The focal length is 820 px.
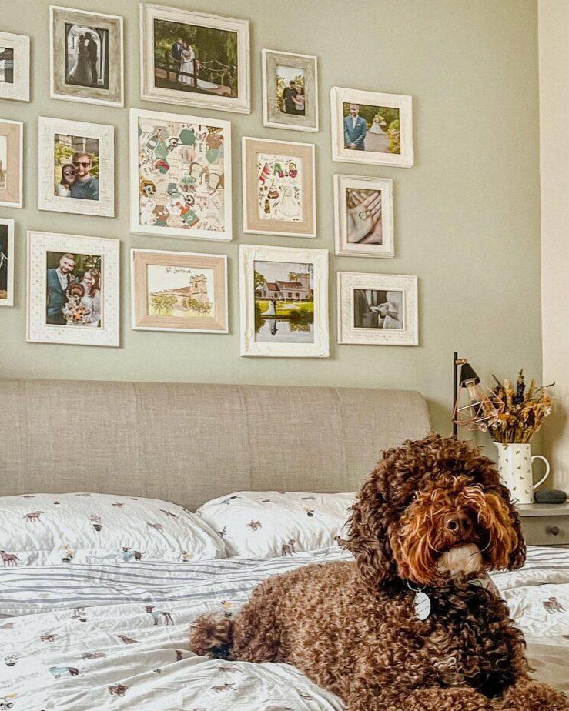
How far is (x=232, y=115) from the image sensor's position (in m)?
3.34

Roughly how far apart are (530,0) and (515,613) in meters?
3.03

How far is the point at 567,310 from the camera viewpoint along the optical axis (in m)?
3.54

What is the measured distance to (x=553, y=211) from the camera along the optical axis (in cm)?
366

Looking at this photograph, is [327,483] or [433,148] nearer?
[327,483]

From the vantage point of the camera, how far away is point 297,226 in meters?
3.36

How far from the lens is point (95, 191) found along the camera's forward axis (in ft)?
10.2

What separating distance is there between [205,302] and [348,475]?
2.83 feet

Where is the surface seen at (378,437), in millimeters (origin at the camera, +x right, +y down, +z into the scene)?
(362, 317, 3135)

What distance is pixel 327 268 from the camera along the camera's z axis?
3358 mm

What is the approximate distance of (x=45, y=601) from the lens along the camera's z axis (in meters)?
1.89

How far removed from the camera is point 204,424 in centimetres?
293

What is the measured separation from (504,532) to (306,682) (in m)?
0.43

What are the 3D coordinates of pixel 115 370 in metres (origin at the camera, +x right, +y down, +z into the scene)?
(-0.63, 0.06, 3.05)

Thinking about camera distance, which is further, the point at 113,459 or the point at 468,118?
the point at 468,118

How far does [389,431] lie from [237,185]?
1.15 metres

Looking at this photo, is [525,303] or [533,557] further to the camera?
[525,303]

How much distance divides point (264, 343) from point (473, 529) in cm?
214

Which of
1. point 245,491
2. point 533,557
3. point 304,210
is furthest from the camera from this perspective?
point 304,210

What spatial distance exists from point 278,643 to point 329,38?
2761 mm

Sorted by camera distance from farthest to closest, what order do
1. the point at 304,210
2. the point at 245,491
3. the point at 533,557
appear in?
the point at 304,210 > the point at 245,491 > the point at 533,557

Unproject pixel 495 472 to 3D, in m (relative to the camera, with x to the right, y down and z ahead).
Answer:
(0.33, 0.18, 1.27)

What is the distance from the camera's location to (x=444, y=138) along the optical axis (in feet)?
11.9
